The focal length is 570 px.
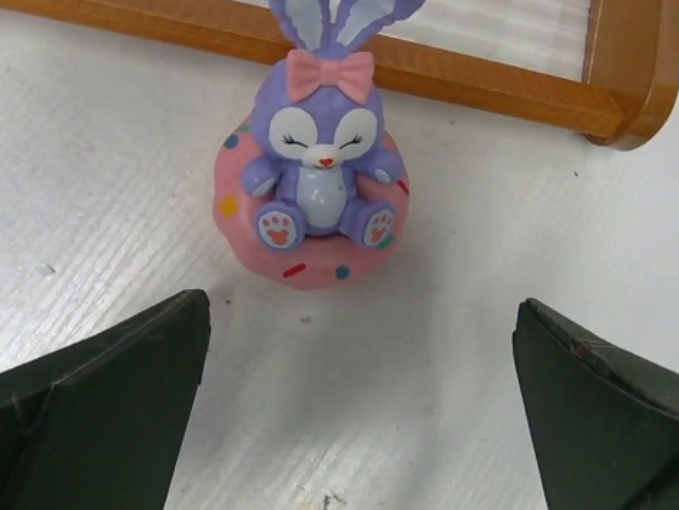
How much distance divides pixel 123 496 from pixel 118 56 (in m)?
0.13

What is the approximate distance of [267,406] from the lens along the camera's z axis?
0.18 metres

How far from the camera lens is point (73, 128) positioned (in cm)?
17.7

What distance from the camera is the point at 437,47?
179 mm

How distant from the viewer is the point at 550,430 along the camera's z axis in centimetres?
11.4

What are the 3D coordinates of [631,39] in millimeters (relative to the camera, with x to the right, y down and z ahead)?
(98, -73, 181)

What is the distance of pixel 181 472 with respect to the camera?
18.0 cm

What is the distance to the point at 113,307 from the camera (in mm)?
178

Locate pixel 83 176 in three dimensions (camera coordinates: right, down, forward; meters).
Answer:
(-0.078, -0.024, 0.177)

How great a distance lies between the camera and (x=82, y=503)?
0.09m

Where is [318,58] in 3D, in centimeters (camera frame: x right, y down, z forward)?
(-0.5, -4.8, 13.6)

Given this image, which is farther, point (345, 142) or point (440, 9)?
point (440, 9)

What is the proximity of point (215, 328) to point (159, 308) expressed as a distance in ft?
0.17

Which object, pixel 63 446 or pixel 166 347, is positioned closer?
pixel 63 446

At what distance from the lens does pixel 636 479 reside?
0.248ft

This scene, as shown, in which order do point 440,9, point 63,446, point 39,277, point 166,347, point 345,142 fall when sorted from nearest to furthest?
point 63,446, point 166,347, point 345,142, point 39,277, point 440,9

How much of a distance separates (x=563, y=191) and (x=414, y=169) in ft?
0.19

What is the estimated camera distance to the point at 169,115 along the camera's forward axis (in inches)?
7.17

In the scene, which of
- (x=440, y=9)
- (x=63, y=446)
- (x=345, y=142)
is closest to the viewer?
(x=63, y=446)

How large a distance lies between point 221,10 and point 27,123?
6.8cm

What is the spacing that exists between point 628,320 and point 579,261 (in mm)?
31

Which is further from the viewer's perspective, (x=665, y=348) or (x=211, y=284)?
(x=665, y=348)
